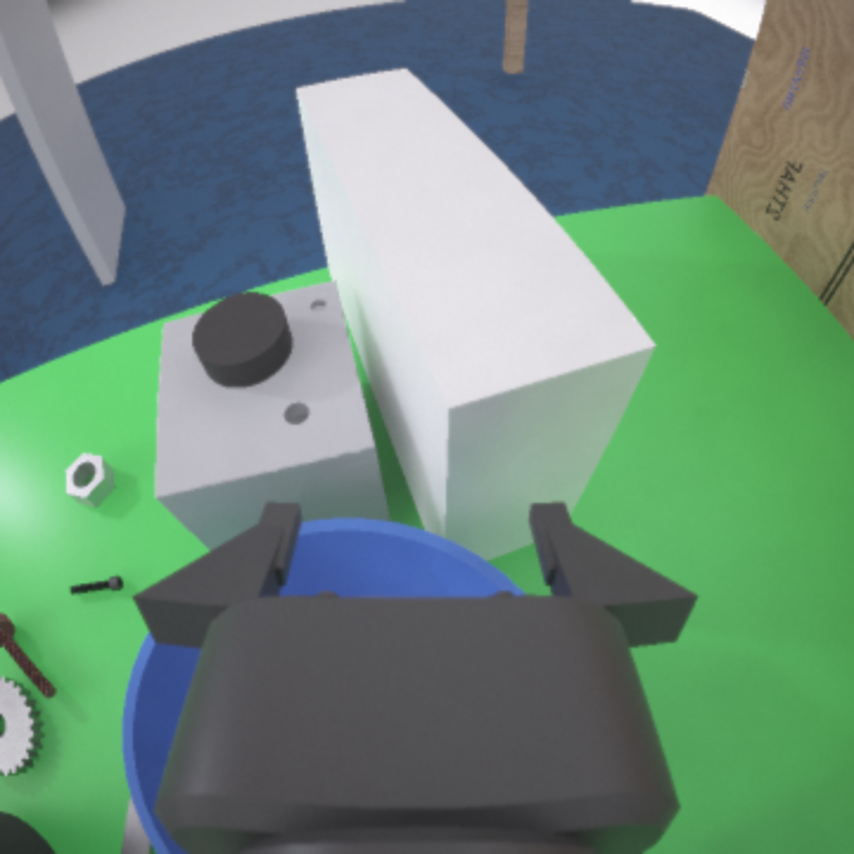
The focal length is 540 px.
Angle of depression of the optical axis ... 57°
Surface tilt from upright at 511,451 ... 0°
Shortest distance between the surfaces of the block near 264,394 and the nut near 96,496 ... 6.5 cm
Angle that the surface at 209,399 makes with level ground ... 0°
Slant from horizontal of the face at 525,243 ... 0°
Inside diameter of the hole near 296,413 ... 1.0 cm
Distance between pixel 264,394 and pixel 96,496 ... 14.0 cm
